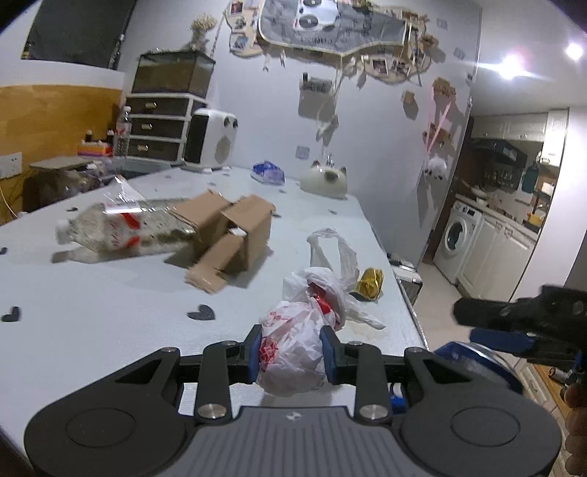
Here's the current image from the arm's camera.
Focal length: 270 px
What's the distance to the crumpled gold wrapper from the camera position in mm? approx. 362 millimetres
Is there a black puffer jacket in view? nope
